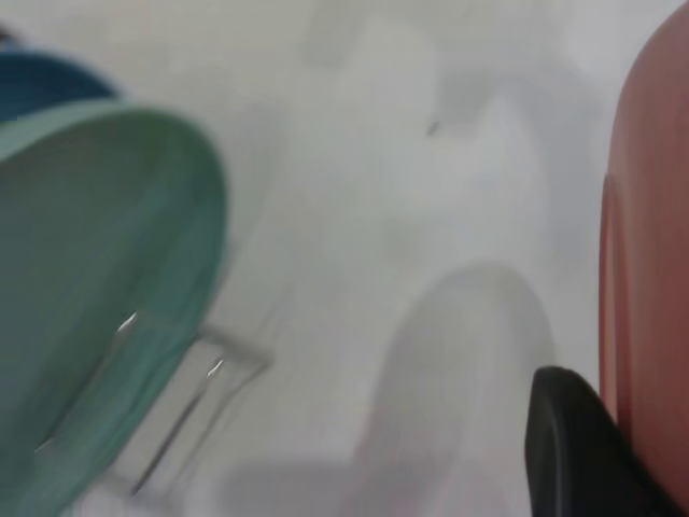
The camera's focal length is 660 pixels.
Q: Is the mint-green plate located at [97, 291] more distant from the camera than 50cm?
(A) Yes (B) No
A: (B)
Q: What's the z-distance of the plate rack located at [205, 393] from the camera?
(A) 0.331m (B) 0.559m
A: (A)
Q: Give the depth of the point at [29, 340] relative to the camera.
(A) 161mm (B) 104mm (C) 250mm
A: (C)
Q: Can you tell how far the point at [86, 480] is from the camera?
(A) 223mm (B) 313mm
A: (B)
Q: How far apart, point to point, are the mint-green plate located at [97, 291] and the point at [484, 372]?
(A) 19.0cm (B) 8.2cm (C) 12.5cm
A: (A)
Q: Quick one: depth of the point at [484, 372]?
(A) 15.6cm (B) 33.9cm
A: (B)
